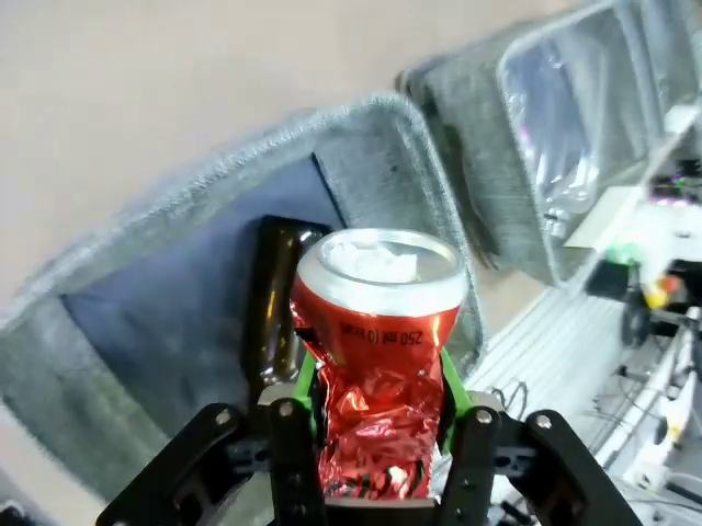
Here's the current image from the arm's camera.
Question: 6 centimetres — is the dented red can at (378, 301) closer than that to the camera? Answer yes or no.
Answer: no

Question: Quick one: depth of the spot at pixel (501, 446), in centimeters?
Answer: 9.7 centimetres

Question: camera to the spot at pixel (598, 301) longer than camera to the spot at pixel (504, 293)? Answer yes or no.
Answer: yes

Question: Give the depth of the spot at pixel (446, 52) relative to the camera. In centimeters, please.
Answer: 34.4 centimetres

